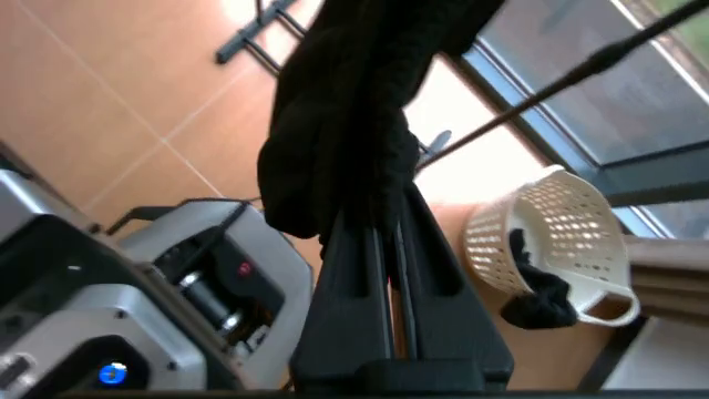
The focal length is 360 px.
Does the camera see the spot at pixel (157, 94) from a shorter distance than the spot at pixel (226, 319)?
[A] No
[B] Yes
A
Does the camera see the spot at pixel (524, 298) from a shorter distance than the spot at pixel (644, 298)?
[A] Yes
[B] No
A
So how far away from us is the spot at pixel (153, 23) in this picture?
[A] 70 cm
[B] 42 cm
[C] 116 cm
C
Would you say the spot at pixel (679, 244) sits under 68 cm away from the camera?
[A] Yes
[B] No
B
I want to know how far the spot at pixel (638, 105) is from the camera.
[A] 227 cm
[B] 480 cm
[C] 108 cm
C
